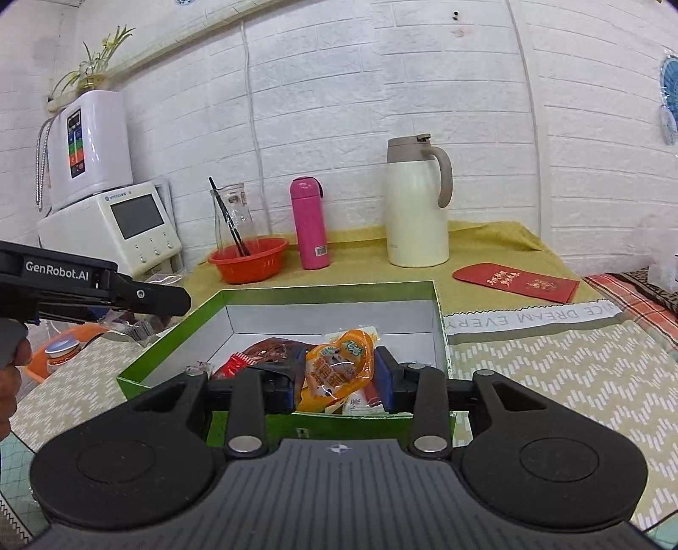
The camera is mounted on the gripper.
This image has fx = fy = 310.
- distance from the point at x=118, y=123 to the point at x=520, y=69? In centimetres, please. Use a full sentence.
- A straight line from the point at x=118, y=123 to the point at x=520, y=69 would be 102.7 cm long.
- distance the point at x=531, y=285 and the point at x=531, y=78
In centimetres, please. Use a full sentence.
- The distance of the point at x=531, y=285 from the point at x=531, y=78 is about 50.6 cm.
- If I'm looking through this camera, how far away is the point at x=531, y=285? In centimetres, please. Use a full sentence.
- Measured from the camera, the point at x=531, y=285 is 44.8 cm away.
